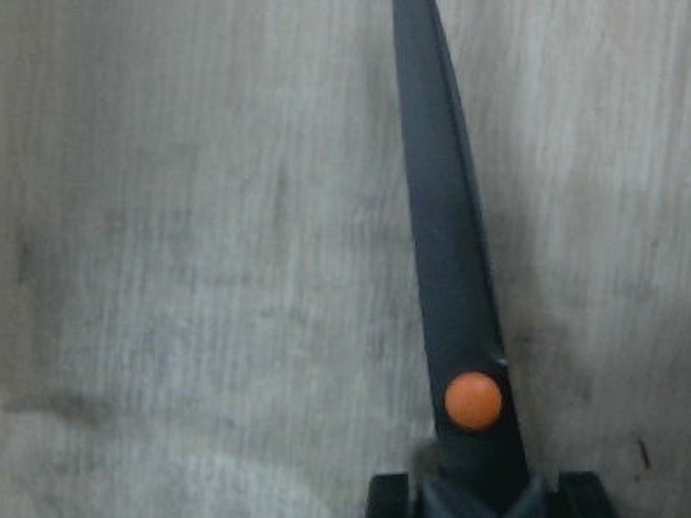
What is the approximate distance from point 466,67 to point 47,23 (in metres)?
0.08

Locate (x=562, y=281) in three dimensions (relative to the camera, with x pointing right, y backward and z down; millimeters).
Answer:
(40, -149, 4)

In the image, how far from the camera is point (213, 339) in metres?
0.16

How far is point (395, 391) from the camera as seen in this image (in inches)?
6.14

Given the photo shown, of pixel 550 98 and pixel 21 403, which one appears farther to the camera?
pixel 21 403

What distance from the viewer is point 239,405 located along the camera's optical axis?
16.1 centimetres

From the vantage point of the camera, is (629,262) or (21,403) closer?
(629,262)

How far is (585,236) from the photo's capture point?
147 millimetres

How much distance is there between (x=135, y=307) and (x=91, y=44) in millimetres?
51

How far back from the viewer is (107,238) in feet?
0.53

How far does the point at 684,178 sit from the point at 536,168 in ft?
0.09

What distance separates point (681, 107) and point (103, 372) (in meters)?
0.12

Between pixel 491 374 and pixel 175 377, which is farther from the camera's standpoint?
pixel 175 377

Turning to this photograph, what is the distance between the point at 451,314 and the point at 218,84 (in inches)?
2.39

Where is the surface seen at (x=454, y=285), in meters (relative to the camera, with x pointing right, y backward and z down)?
(0.019, -0.141, 0.005)

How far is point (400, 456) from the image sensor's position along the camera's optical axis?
0.16 metres

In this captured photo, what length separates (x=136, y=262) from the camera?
0.525 ft

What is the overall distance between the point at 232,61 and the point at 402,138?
35 mm

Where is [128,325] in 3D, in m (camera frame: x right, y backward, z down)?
(-0.042, -0.162, 0.013)

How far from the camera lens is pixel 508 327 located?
15.1cm

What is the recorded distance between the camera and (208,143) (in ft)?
0.51
